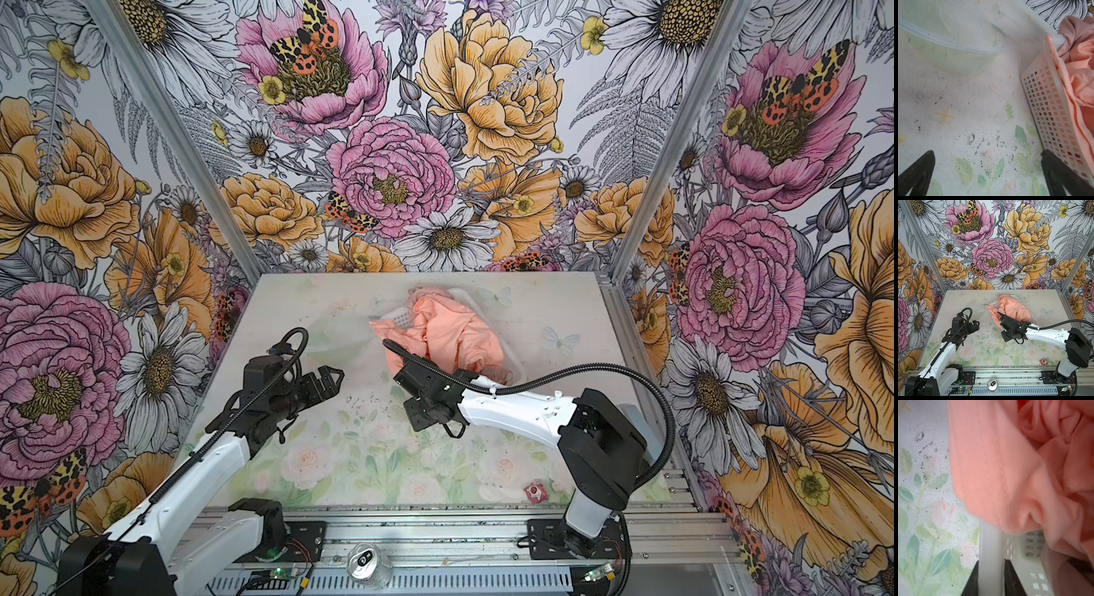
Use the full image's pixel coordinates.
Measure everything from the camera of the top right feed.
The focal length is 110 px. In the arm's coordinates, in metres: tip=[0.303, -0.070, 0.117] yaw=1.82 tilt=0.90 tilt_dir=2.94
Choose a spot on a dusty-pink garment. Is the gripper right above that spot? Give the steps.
Dusty-pink garment: at (1080, 27)
Spot straight below the gripper: (956, 145)
Error right in the image ≈ 0.219 m
Error up in the image ≈ 0.225 m
Image right, in the arm's axes = (cos(yaw), sin(yaw)) = (cos(1.82), sin(1.82)) = (-0.247, 0.969)
Image up, in the arm's axes = (-sin(yaw), cos(yaw)) = (-0.969, -0.247)
Move = error right · image right + error up · image up = 0.219 · (-0.247, 0.969) + 0.225 · (-0.969, -0.247) = (-0.272, 0.157) m
Target = tip + move = (0.303, -0.070) + (-0.272, 0.157) = (0.031, 0.087) m
Length of the move = √((-0.272)² + 0.157²) = 0.314 m
Lined up (within 0.02 m)? 0.314 ≥ 0.02, so no
